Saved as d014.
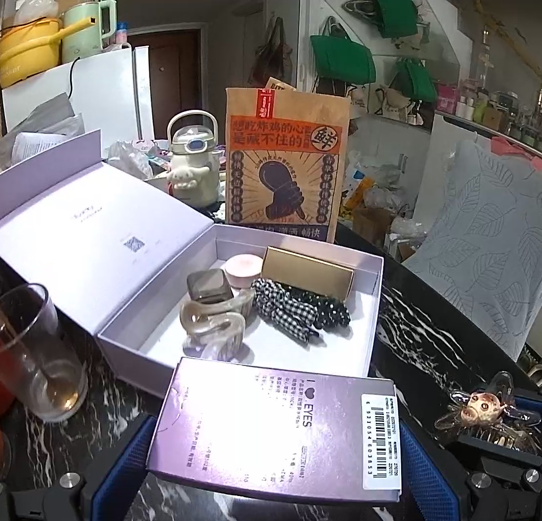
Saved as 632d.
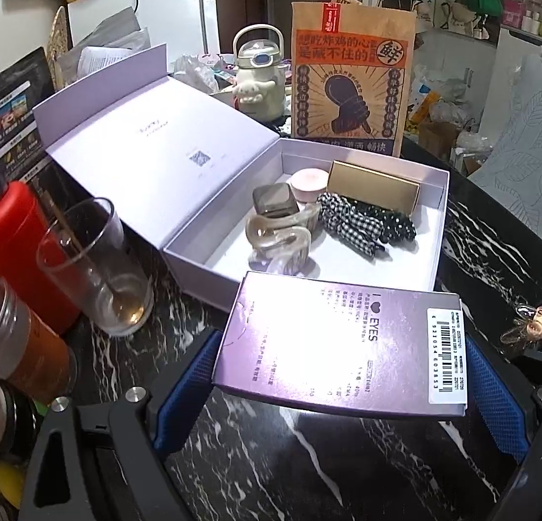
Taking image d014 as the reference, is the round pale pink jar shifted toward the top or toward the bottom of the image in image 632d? toward the top
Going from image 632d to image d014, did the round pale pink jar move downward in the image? yes
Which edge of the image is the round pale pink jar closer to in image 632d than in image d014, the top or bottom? top
